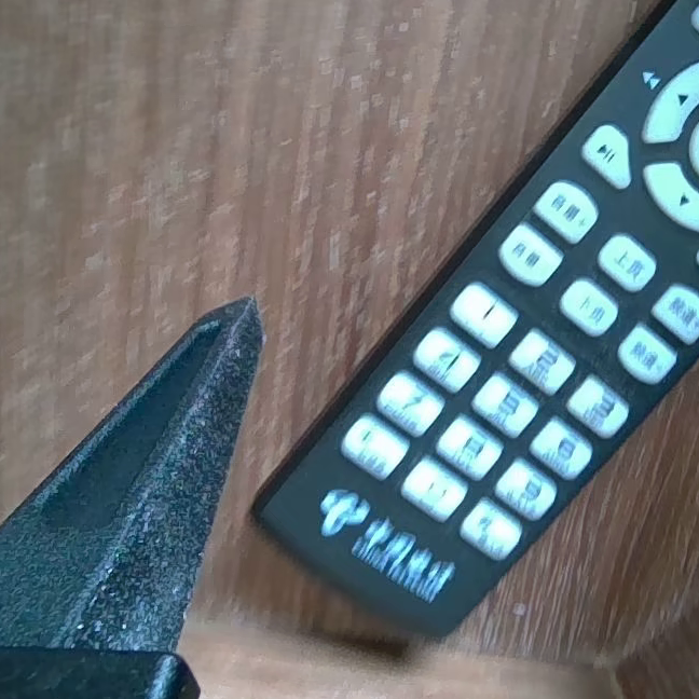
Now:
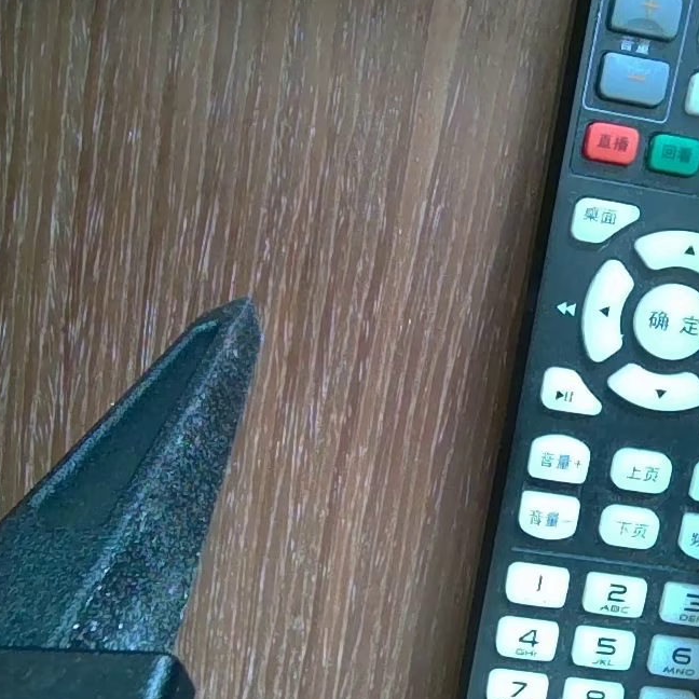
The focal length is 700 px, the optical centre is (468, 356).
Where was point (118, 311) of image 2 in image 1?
out of view
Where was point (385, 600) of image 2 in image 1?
hidden
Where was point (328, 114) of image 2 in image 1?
out of view
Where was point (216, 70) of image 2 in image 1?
out of view
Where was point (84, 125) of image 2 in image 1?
out of view
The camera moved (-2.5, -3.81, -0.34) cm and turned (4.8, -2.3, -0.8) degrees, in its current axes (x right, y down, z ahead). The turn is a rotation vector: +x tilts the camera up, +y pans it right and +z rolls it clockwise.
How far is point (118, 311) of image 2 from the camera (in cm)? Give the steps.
In image 1: out of view, so can't triangulate
Depth ≈ 13.7 cm
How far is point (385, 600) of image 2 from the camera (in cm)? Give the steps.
In image 1: hidden, so can't triangulate
Depth ≈ 15.0 cm
